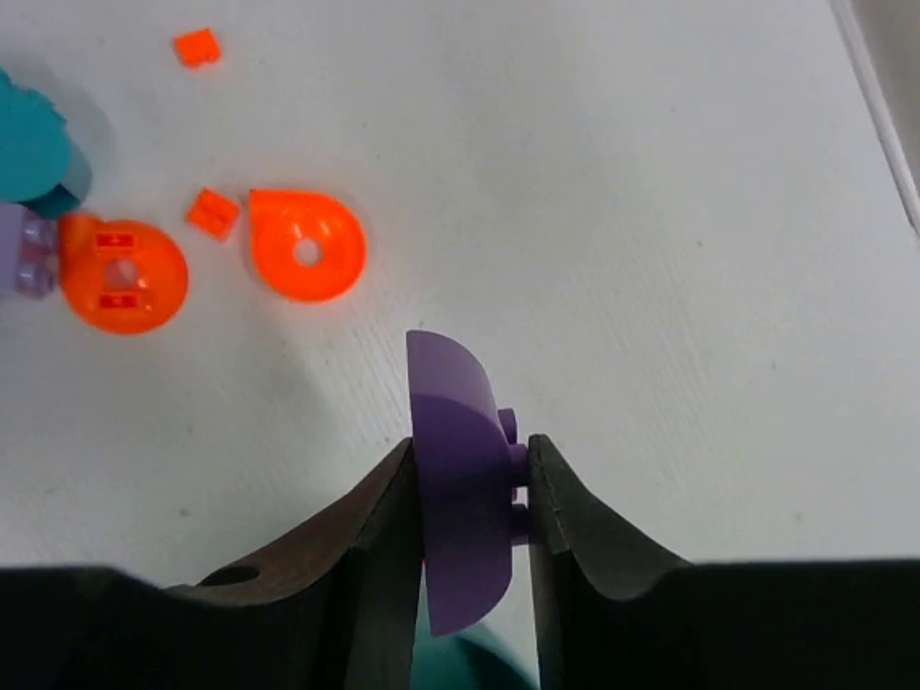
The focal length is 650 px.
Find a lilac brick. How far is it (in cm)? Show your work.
Position in the image: (17, 242)
Endpoints: (10, 293), (19, 204)
Size in the image = sqrt((19 - 10)**2 + (293 - 204)**2) = 89 px
Physical size ~ 3.2 cm
Depth = focal length * physical size / size in the image = 650 * 3.2 / 89 = 23.4 cm
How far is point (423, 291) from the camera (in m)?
0.309
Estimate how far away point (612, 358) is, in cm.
34.4
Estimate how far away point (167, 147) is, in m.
0.272
